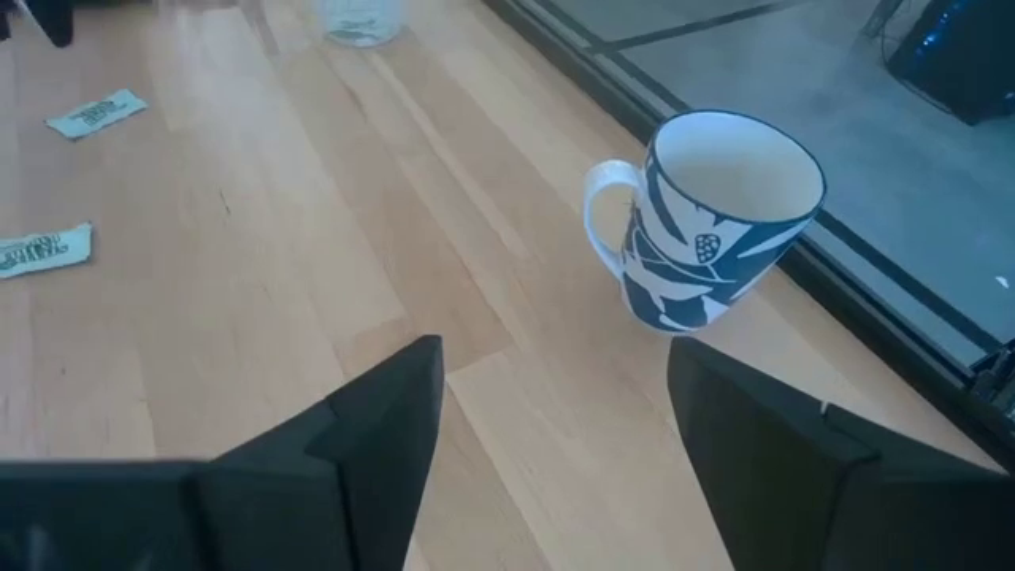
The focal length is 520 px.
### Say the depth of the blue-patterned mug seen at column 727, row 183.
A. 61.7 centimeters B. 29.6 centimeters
B.

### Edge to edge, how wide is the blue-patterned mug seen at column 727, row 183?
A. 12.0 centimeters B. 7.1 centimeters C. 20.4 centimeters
A.

